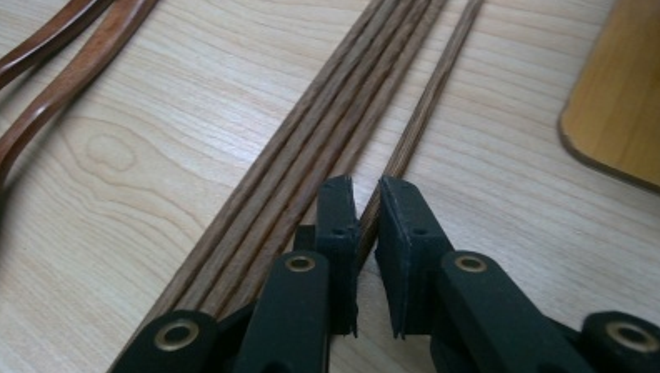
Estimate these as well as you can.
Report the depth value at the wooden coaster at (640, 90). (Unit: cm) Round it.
The camera sees the wooden coaster at (640, 90) at a depth of 11 centimetres.
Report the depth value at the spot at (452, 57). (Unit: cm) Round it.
The camera sees the spot at (452, 57) at a depth of 13 centimetres.
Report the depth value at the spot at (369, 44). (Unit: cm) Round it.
The camera sees the spot at (369, 44) at a depth of 14 centimetres.
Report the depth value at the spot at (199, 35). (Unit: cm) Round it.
The camera sees the spot at (199, 35) at a depth of 16 centimetres.
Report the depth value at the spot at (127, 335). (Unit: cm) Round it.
The camera sees the spot at (127, 335) at a depth of 11 centimetres.
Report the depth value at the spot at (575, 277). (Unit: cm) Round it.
The camera sees the spot at (575, 277) at a depth of 10 centimetres.
